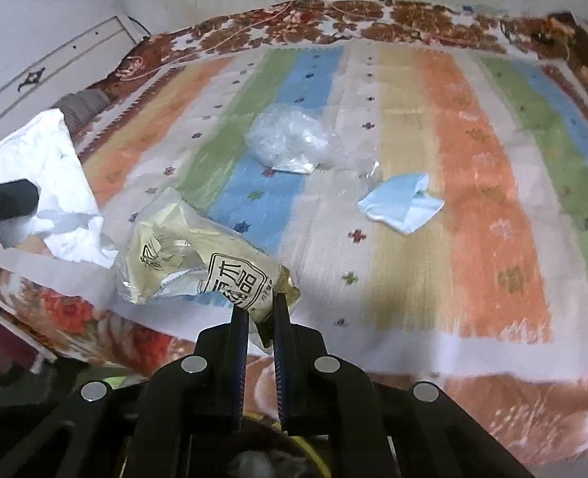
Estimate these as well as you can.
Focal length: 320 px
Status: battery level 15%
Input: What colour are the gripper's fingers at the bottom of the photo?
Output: The gripper's fingers are black.
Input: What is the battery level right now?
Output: The battery level is 15%.
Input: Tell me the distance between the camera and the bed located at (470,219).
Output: The camera depth at the bed located at (470,219) is 35 cm.
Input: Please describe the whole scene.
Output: A black gripper is holding a crumpled wrapper with dark printed writing over a striped, flowery cloth. Other crumpled pieces, including a clear one and a light blue one, lie on the cloth, and something white and crumpled is at the left edge near another dark object.
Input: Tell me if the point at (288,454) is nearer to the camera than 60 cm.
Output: yes
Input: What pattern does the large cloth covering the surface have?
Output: Coloured stripes with small flowers
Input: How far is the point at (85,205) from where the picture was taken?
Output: The camera's distance to the point at (85,205) comes out to 12 cm.
